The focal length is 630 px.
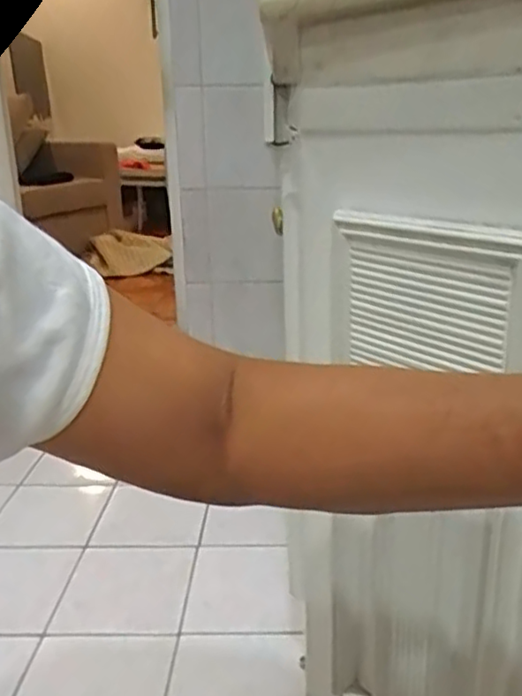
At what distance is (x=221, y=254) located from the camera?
4.771 feet

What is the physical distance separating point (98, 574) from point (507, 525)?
2.816ft

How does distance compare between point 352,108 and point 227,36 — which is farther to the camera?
point 227,36

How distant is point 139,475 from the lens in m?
0.305

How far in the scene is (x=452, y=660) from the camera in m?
0.500

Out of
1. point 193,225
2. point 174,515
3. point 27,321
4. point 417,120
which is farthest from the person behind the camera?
point 193,225

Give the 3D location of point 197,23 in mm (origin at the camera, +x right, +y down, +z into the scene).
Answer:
(-129, -662, 1277)

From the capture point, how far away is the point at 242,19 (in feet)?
4.103

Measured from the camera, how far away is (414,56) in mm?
400

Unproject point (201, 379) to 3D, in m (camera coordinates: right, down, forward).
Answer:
(-0.028, 0.015, 0.304)

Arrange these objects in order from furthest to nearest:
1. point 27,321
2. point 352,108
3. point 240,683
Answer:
point 240,683
point 352,108
point 27,321

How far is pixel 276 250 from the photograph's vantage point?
1.398 m

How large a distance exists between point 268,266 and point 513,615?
3.482 ft

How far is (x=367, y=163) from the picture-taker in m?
0.453

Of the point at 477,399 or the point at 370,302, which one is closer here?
the point at 477,399

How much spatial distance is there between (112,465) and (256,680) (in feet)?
2.310

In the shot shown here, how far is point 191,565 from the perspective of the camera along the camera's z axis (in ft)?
3.689

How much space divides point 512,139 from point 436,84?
2.52 inches

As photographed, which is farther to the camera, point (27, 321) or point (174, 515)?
point (174, 515)

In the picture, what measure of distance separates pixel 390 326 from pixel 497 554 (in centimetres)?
17.6

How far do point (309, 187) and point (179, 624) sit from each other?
747 millimetres

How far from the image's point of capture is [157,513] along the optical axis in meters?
1.233

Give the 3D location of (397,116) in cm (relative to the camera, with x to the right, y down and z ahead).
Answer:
(9.4, -15.9, 42.5)
